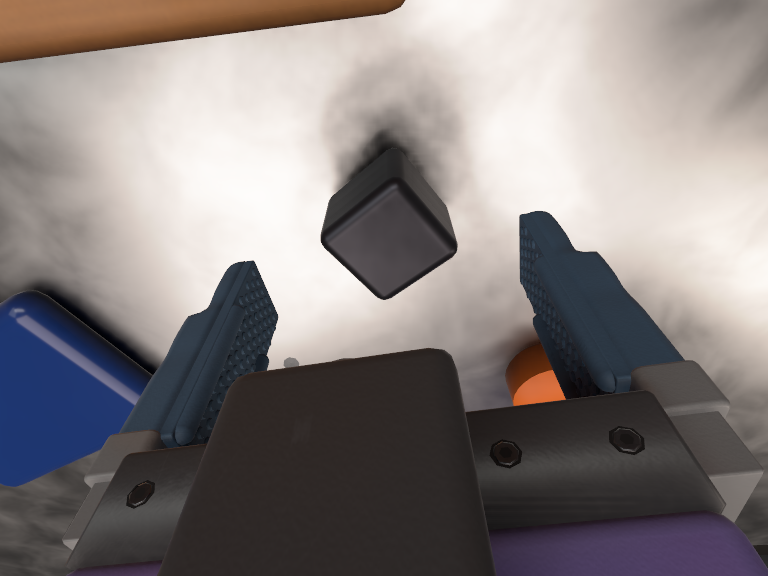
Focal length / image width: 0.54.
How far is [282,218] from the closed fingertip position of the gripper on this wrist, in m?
0.108

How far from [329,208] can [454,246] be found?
66mm

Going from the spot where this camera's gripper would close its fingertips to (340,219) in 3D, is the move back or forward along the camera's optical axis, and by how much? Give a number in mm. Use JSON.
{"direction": "forward", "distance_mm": 34}

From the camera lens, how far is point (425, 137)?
0.708 ft

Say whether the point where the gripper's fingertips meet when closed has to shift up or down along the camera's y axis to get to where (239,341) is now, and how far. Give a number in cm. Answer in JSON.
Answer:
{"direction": "down", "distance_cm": 2.4}

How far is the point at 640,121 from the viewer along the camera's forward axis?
21.2 centimetres

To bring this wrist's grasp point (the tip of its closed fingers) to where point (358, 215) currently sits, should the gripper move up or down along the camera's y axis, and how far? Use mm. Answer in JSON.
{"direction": "up", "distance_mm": 25}

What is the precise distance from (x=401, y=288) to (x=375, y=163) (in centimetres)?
6.4

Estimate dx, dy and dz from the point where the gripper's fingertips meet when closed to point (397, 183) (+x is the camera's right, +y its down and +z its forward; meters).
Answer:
(0.004, -0.037, 0.022)

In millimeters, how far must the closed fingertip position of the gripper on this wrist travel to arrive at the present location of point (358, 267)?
47

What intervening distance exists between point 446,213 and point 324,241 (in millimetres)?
66

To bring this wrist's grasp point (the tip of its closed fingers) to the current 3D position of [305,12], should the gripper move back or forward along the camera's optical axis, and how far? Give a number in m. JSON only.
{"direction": "back", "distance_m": 0.028}

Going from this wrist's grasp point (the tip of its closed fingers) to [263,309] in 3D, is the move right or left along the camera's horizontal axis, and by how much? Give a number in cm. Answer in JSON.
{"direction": "left", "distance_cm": 4.6}

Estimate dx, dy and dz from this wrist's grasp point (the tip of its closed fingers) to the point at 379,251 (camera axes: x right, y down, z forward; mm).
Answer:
(-4, -10, 39)

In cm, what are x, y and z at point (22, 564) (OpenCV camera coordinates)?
(-43.4, 33.2, 50.9)

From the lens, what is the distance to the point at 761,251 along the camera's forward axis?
256mm

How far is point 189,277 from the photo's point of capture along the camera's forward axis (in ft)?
0.873

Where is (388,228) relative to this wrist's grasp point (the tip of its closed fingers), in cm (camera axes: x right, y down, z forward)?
(0.0, -2.0, 3.2)

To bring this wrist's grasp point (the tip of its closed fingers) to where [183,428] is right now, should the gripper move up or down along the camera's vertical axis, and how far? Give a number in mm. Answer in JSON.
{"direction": "down", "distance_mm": 39}

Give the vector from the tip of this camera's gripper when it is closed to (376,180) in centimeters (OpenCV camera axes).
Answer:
(-0.5, -4.2, 3.4)
